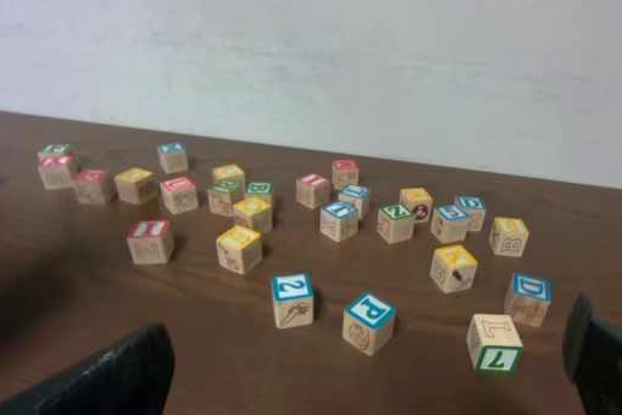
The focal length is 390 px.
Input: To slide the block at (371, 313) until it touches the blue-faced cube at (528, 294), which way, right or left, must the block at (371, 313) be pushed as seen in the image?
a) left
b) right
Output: b) right
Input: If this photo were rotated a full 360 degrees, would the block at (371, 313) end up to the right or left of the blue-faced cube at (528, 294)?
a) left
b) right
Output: a) left
